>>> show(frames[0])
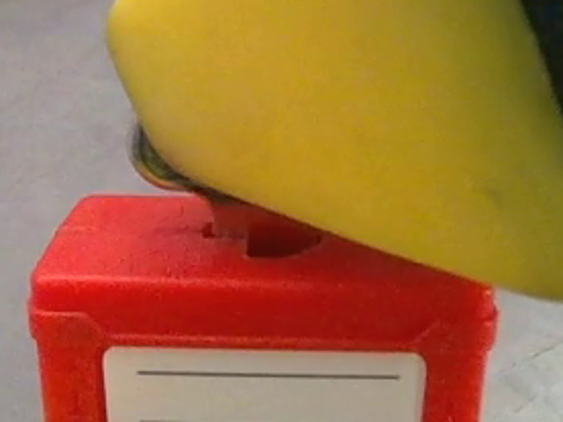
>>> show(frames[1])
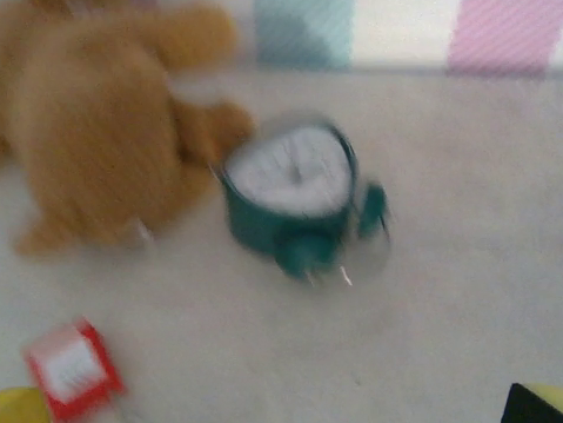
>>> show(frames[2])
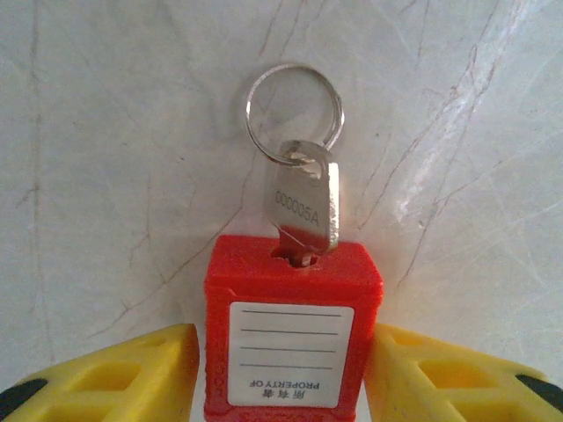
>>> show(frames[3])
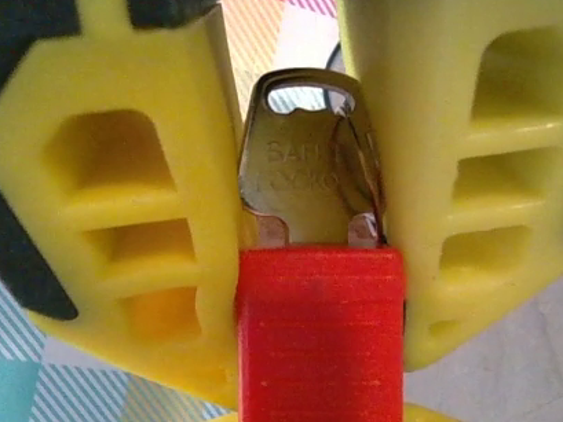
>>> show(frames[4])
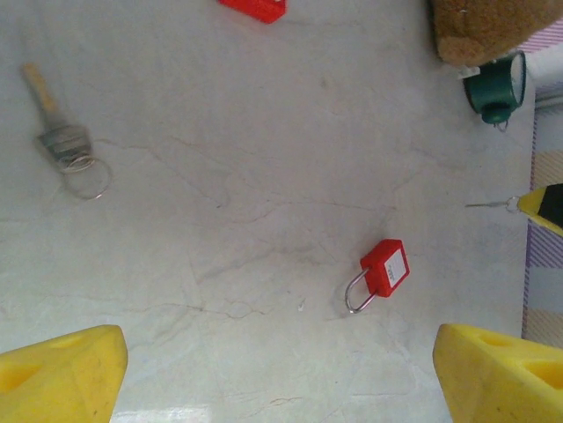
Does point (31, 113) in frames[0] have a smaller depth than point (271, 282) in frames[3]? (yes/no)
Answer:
No.
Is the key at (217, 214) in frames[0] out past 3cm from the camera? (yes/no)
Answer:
Yes.
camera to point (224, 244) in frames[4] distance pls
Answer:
22.9cm.
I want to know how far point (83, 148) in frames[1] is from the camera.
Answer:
25.1cm.
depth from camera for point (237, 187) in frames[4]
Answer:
23.6cm.
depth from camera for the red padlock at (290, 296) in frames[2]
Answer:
6.8cm.
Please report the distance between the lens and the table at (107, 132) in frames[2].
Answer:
8.0cm.
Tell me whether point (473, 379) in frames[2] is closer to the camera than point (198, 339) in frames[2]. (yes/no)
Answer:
Yes.
